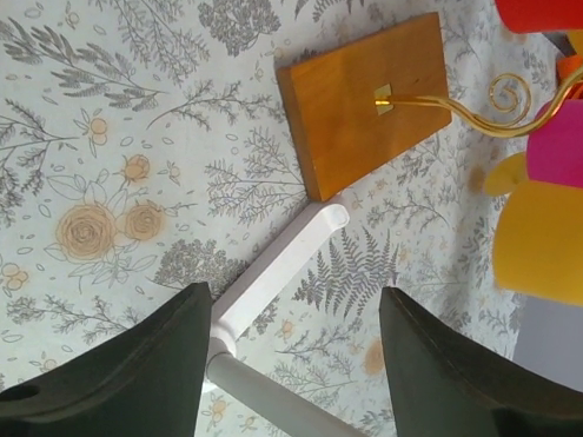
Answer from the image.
Tell me the distance from the viewpoint to point (4, 255). Give it in cm. Answer: 31.6
Tell me the distance from the viewpoint to point (179, 330). Give it in cm. Answer: 10.9
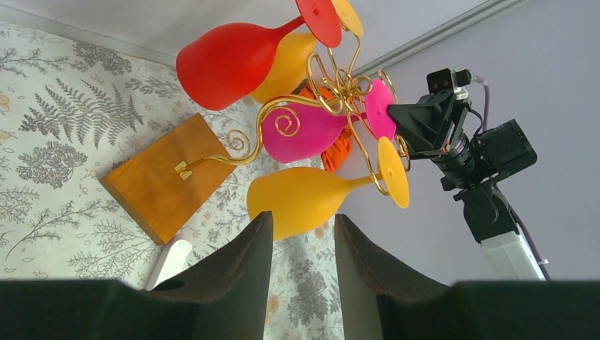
Tell me the distance from the viewpoint to point (432, 271). Give it in cm. Answer: 85.8
Tell me the distance from the viewpoint to point (384, 64). Give it in cm. Answer: 90.0
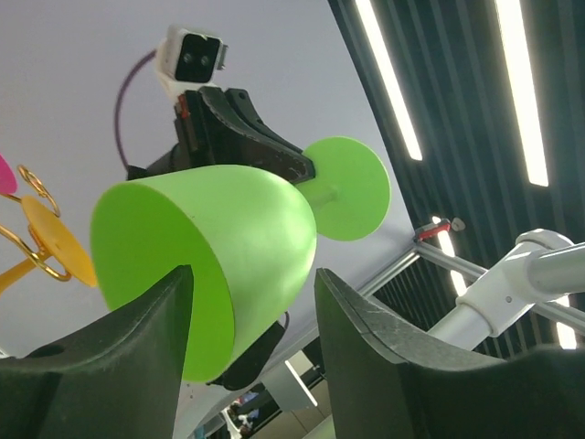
Tell me the distance from the viewpoint to point (542, 48). Give it in cm. Answer: 192.9
Tell me the distance from the viewpoint to point (1, 23). Give it in cm. Answer: 63.0
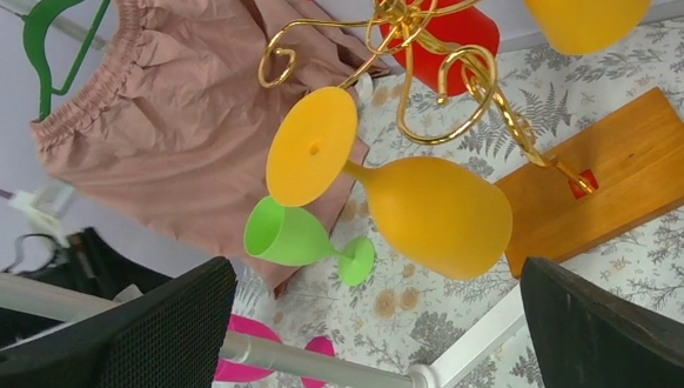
Tell me the distance from the viewpoint to point (383, 379). Give it in cm. Answer: 51.5
Tell me the distance from the viewpoint to point (321, 338). Give it in cm. Answer: 74.5
